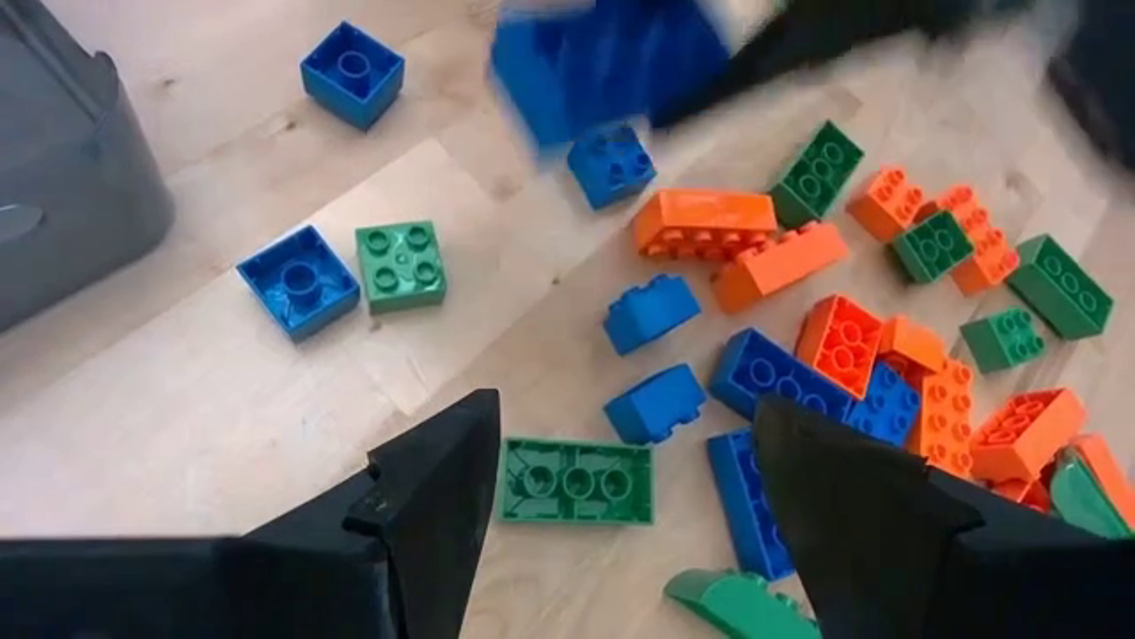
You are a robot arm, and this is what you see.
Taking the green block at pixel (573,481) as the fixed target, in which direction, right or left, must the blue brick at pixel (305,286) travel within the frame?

right

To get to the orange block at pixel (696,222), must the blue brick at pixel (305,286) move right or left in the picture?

right

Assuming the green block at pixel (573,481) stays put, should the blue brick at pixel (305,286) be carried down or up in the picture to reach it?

down

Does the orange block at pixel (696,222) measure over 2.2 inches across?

no

